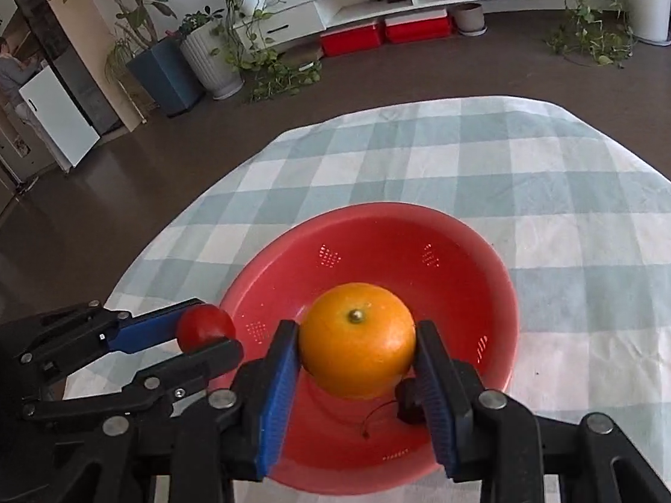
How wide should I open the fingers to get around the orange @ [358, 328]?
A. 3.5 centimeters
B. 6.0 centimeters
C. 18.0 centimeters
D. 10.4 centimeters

A. 3.5 centimeters

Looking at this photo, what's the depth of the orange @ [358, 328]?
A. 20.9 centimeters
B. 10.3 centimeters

B. 10.3 centimeters

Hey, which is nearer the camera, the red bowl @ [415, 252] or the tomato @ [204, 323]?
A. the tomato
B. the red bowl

A. the tomato

